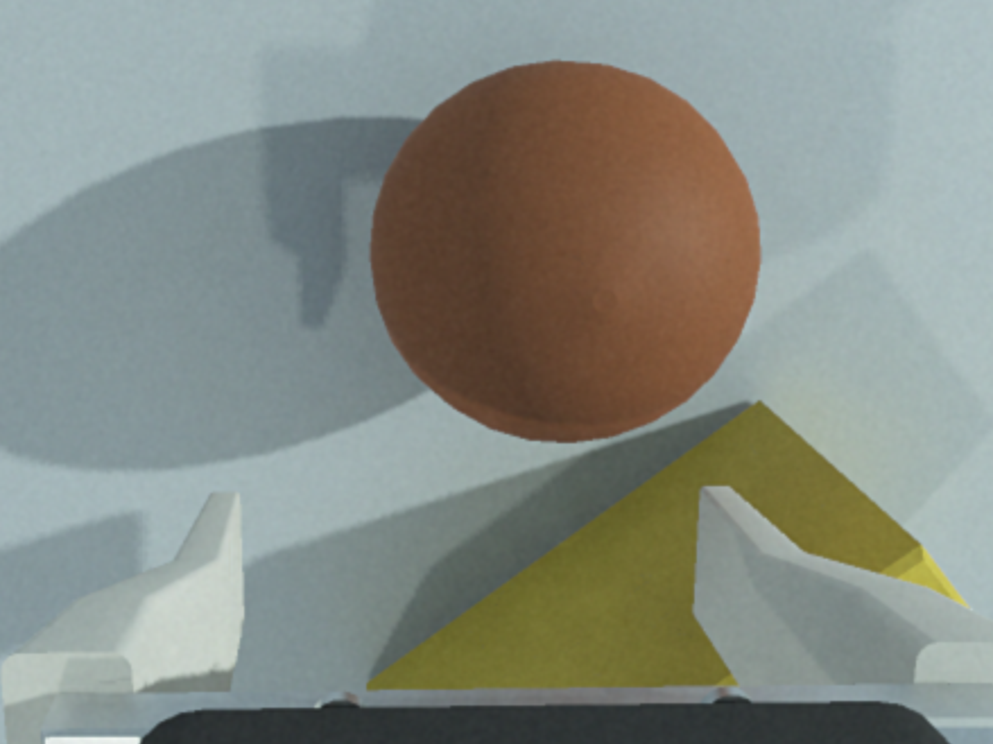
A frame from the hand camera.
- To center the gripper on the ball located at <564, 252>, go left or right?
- right
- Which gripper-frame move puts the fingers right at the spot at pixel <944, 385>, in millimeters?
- right 94 mm / up 7 mm / forward 52 mm
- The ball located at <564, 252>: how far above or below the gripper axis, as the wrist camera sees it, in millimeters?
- up 43 mm
